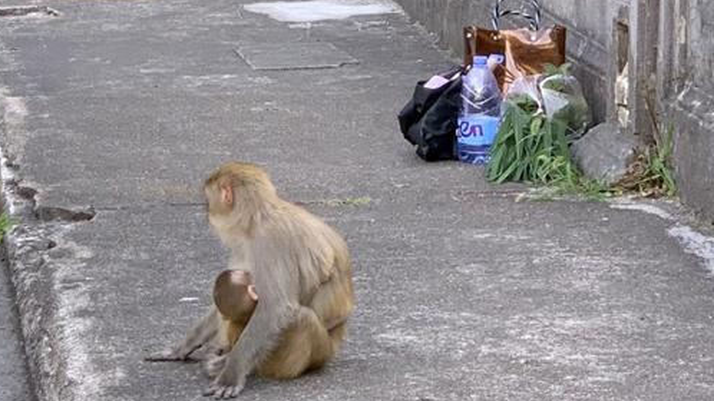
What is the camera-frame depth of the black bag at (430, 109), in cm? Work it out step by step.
Edges: (437, 74), (428, 162)
Physical size across the view ≈ 27.8 cm
Size in the image = √((437 − 428)² + (162 − 74)²) = 88 px
Focal length ≈ 3880 px
Depth = focal length × physical size ÷ size in the image = 3880 × 27.8 ÷ 88 = 1225.7 cm
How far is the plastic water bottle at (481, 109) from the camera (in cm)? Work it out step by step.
Edges: (486, 56), (473, 163)
Physical size across the view ≈ 33.4 cm
Size in the image = √((486 − 473)² + (163 − 56)²) = 108 px
Depth = focal length × physical size ÷ size in the image = 3880 × 33.4 ÷ 108 = 1199.9 cm
